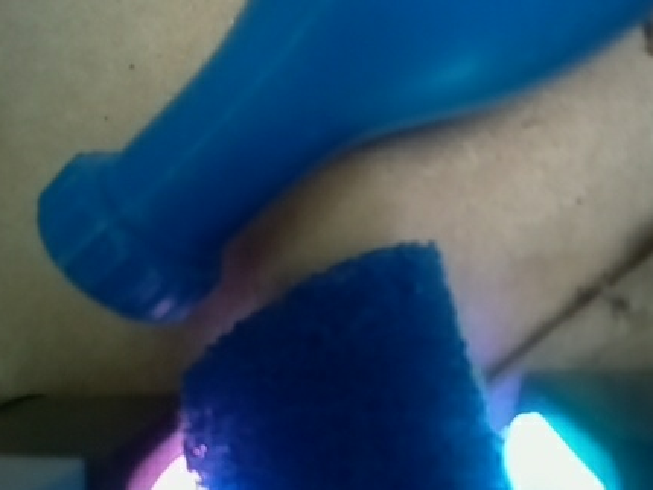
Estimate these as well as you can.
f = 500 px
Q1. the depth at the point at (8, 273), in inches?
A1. 2.6 in, roughly.

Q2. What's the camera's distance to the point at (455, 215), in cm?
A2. Roughly 6.6 cm from the viewpoint.

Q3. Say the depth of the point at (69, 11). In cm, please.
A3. It's about 6.3 cm away.

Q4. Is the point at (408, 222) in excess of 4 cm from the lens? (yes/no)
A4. yes

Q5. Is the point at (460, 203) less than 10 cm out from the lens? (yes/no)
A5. yes

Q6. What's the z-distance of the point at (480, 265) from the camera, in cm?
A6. Estimated at 6.7 cm.

